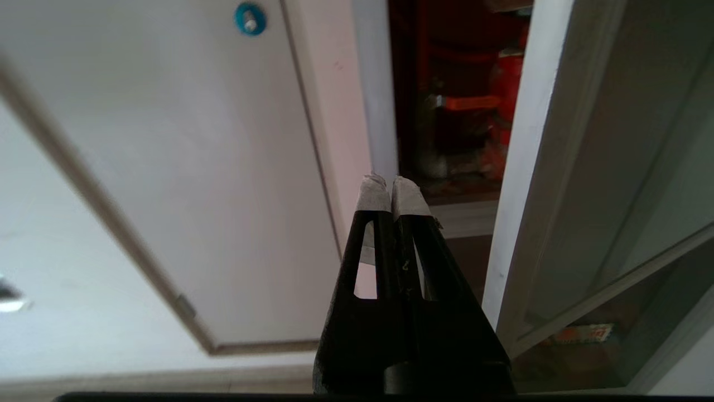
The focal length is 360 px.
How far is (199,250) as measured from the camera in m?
0.938

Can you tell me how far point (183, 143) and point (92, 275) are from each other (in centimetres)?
53.1

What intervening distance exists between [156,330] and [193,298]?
195 mm

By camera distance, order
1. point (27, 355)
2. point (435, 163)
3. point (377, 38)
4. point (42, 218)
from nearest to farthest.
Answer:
point (377, 38) < point (435, 163) < point (42, 218) < point (27, 355)

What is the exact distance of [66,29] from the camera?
0.594 metres

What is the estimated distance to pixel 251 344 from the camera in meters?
1.243

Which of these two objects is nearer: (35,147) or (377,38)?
(377,38)

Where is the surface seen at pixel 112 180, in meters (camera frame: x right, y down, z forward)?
(-0.544, -0.051, 0.797)

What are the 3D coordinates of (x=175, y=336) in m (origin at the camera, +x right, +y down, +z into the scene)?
(-0.589, 0.429, 1.163)

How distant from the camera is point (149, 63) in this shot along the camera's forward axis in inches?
24.73

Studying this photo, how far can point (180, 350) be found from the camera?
1217mm

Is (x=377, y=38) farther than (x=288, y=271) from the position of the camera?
No

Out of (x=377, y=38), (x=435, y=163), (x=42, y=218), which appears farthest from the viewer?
(x=42, y=218)

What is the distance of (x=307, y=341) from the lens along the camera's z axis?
122.2 centimetres

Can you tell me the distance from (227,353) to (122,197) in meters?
0.676

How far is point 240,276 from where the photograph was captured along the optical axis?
1.000 meters

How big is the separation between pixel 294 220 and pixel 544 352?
65.8cm

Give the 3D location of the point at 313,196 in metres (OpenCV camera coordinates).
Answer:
(-0.101, -0.015, 0.815)

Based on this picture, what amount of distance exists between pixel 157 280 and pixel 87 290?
200mm

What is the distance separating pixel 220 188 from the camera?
80.4 centimetres

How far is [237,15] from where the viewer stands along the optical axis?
570 millimetres

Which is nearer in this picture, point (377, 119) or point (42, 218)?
point (377, 119)

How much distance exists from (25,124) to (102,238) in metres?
0.303
